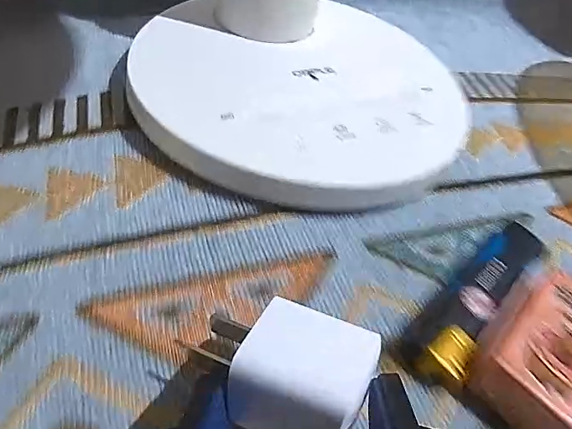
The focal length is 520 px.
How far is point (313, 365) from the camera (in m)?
0.114
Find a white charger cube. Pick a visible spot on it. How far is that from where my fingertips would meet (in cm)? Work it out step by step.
Where the fingertips would meet: at (293, 390), depth ≈ 13.1 cm
White charger cube: at (302, 371), depth ≈ 11.2 cm
Ahead = object depth - fingertip depth = 11.2 - 13.1 = -1.9 cm
Right of the fingertips ≈ 0.2 cm
Down from the fingertips ≈ -0.9 cm
Straight-line distance = √(ahead² + right² + down²) = √((-1.9)² + 0.2² + (-0.9)²) = 2.1 cm
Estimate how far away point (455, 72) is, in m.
0.280
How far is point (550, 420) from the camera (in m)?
0.133
